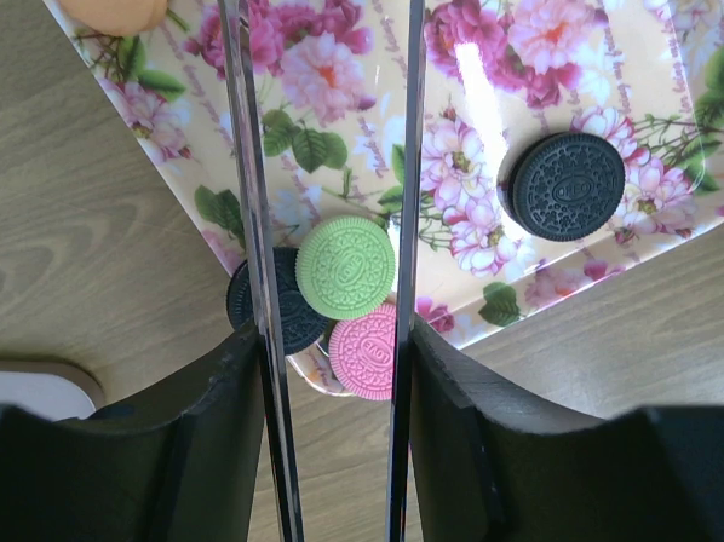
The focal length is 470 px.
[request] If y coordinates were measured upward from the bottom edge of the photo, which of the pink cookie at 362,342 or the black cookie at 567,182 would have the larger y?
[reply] the black cookie
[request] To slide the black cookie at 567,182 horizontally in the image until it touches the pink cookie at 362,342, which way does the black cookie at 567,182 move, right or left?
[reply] left
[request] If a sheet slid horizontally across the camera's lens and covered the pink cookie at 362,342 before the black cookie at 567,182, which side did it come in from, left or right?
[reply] left
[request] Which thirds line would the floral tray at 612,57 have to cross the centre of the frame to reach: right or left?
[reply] left
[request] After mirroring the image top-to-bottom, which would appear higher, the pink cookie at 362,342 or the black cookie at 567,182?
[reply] the pink cookie
